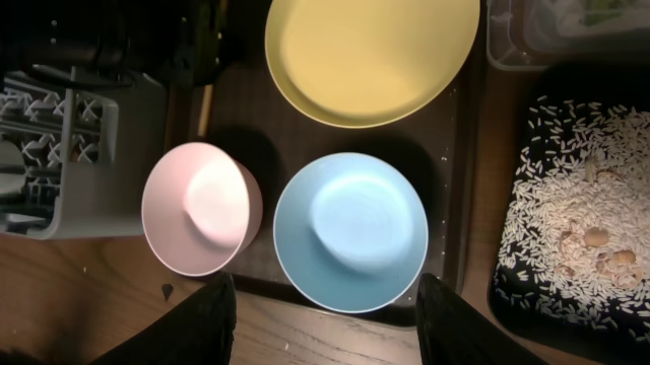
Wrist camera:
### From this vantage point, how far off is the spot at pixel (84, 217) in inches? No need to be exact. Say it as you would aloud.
Twelve inches

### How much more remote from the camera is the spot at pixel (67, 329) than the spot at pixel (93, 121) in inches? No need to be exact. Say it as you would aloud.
Four inches

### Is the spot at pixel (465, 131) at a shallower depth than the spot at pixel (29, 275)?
Yep

